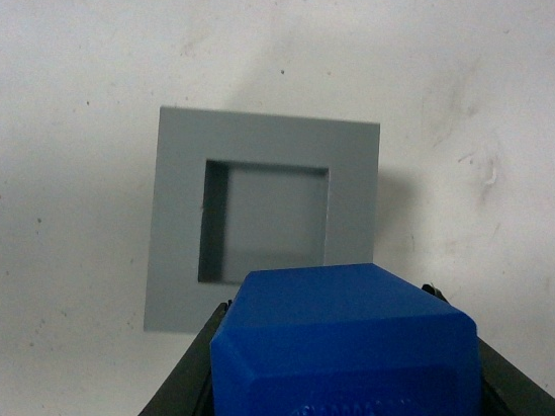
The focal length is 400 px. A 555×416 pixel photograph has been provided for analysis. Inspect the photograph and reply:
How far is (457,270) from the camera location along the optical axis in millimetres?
241

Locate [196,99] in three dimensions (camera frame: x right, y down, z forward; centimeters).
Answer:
(-4.8, -6.5, 24.2)

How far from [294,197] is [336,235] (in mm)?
26

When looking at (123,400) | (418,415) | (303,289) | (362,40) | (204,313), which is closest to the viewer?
(418,415)

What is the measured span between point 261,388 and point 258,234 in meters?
0.113

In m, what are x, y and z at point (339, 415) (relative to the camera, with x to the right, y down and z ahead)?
(0.009, 0.032, 0.060)

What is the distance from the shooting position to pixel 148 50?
24.3 cm

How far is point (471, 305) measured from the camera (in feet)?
0.786

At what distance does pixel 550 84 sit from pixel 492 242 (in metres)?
0.106

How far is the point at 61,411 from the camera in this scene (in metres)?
0.227

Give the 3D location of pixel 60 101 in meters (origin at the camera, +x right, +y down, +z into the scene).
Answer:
(-0.129, -0.063, 0.239)

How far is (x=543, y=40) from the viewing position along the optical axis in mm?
252

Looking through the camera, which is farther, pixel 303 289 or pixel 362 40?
pixel 362 40

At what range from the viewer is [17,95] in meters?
0.239

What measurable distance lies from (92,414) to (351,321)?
22.4cm

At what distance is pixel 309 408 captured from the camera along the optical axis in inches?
2.36

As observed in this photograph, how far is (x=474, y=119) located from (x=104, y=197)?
0.228 meters

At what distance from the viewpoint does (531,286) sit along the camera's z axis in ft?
0.792

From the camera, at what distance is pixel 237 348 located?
0.212 feet

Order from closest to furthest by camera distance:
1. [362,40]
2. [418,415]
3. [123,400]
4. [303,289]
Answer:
1. [418,415]
2. [303,289]
3. [123,400]
4. [362,40]

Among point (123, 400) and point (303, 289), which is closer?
point (303, 289)

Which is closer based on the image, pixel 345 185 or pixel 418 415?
pixel 418 415

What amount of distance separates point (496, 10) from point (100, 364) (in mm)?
322
